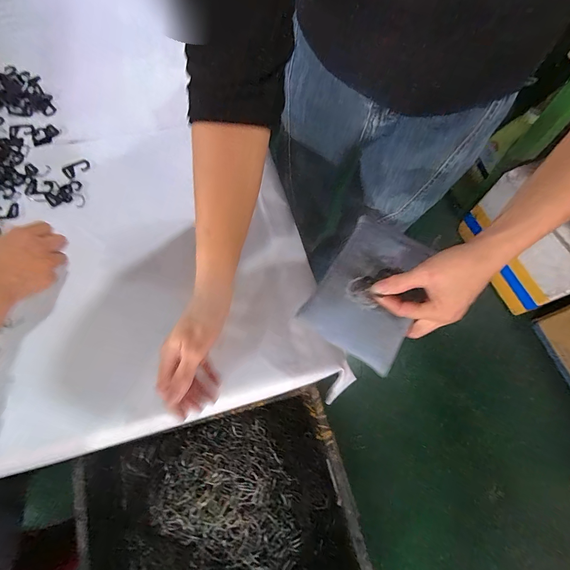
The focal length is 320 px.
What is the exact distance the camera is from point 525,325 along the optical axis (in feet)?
3.653

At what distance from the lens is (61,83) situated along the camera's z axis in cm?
60.3

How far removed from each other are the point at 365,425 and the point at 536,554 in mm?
556

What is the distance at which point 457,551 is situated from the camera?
3.185ft

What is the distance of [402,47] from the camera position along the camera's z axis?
38.9cm

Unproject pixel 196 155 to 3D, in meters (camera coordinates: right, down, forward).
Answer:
(-0.090, -0.130, 0.322)

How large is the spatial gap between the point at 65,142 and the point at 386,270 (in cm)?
57.0

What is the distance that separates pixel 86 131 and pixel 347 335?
1.872 ft

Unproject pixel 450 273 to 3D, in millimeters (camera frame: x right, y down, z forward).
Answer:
(158, -11, 320)

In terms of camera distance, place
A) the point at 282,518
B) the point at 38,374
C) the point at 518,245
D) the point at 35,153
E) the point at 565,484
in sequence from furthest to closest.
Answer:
the point at 565,484 → the point at 35,153 → the point at 282,518 → the point at 38,374 → the point at 518,245

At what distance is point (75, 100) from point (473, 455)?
1.420 metres

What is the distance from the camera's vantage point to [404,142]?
0.440m

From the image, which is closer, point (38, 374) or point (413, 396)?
point (38, 374)

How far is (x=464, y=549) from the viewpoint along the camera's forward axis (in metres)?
0.969

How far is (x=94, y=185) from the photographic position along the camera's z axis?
1.672 ft

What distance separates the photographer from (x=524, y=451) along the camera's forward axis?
102.0 cm

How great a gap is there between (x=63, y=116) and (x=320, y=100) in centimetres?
46.2

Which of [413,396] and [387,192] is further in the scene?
[413,396]

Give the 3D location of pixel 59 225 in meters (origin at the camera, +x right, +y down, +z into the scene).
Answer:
(-0.347, -0.091, 0.477)

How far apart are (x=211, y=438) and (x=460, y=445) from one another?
0.966 meters

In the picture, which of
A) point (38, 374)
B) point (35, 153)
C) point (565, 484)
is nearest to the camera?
point (38, 374)

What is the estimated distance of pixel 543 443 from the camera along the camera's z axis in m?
1.014

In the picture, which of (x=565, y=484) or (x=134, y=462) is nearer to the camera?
(x=134, y=462)
